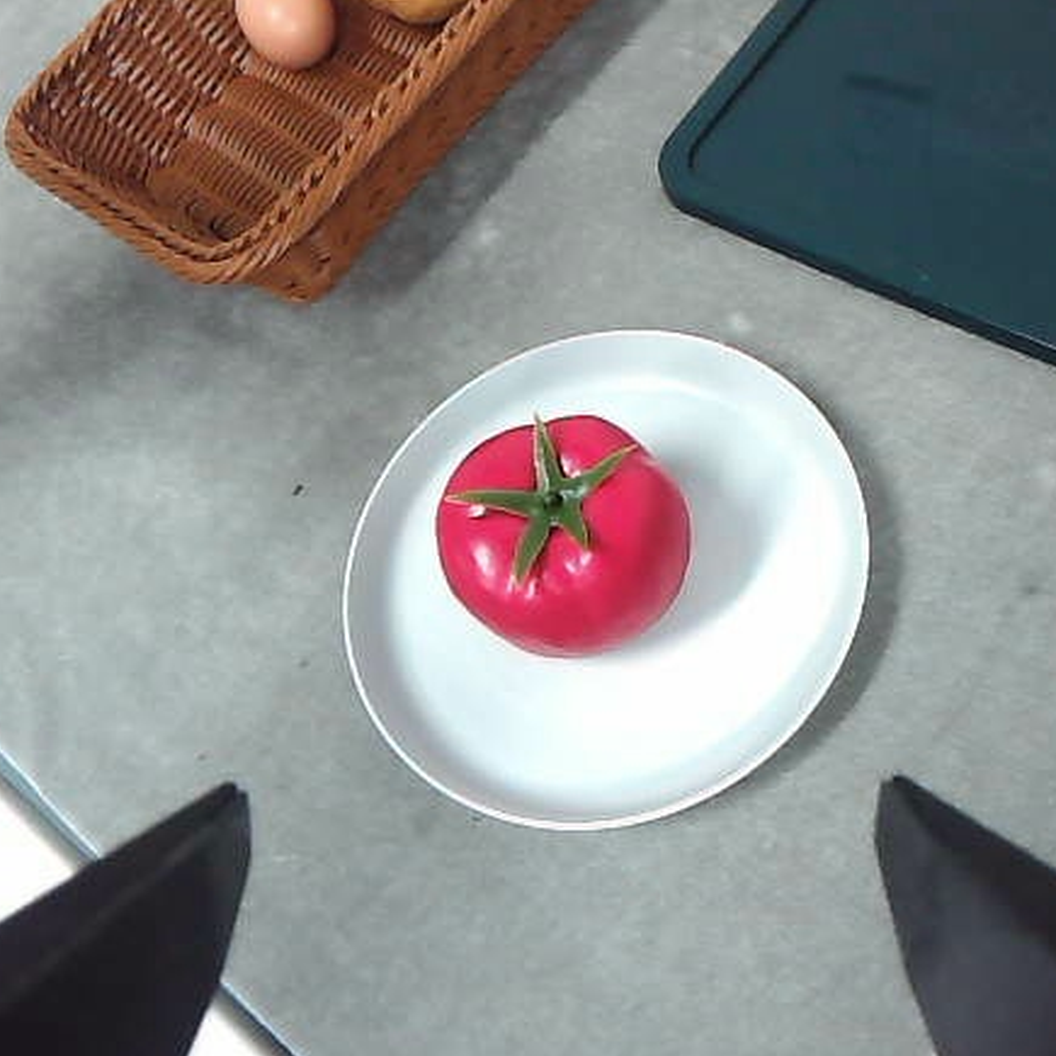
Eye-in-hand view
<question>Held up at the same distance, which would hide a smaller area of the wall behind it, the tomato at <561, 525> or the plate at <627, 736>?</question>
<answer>The tomato.</answer>
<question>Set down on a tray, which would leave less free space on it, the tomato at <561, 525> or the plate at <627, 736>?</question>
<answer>The plate.</answer>
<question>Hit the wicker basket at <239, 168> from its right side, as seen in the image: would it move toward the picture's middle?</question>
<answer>No.</answer>
